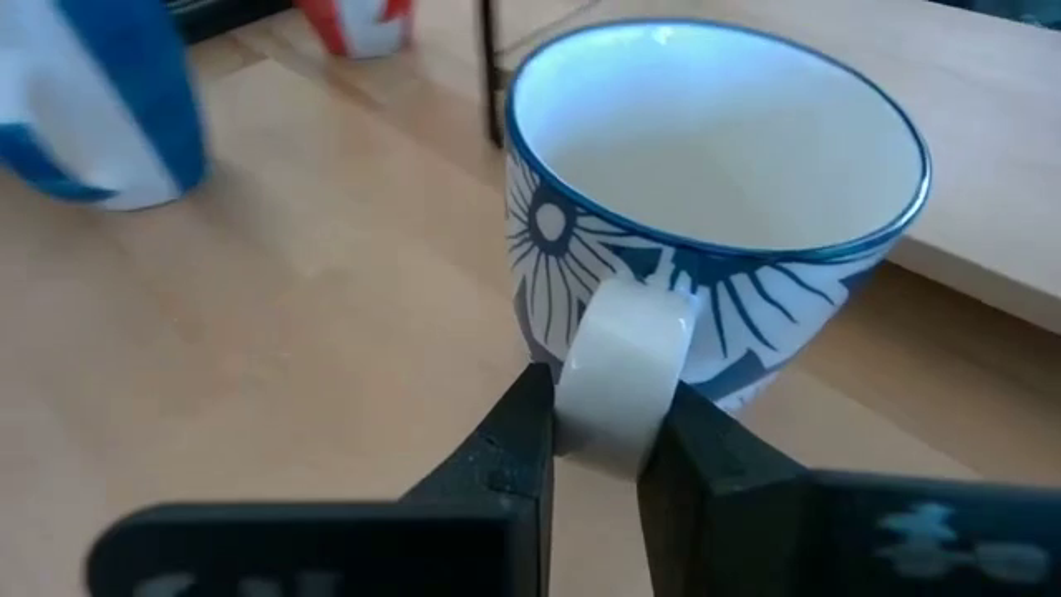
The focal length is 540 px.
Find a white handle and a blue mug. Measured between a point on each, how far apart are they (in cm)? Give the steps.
White handle: at (624, 362), depth ≈ 8.2 cm
Blue mug: at (720, 171), depth ≈ 13.6 cm
Difference in the image plane ≈ 5.3 cm
Depth difference = 13.6 − 8.2 = 5.4 cm
Distance = √(difference in the image plane² + depth difference²) = √(5.3² + 5.4²) = 7.6 cm
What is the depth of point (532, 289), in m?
0.114
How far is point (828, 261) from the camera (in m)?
0.088
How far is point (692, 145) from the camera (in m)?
0.136
